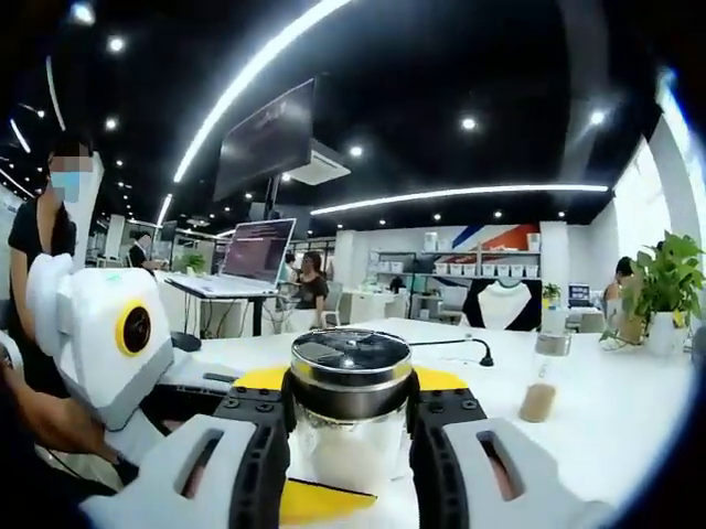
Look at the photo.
Query: Please report the distance between the lens and pixel (514, 284).
Result: 101.1 centimetres
Query: Depth-wise, which is further back, the seasoning bottle seen at (351, 413) or the laptop seen at (256, 251)?
Result: the laptop
Query: Give the 3D distance separating the seasoning bottle seen at (351, 413) and the shiny metal cap seen at (351, 369).
Result: 2.1 centimetres
Query: How far does the shiny metal cap seen at (351, 369) lie from the point of view of this shot?
Result: 8.2 centimetres
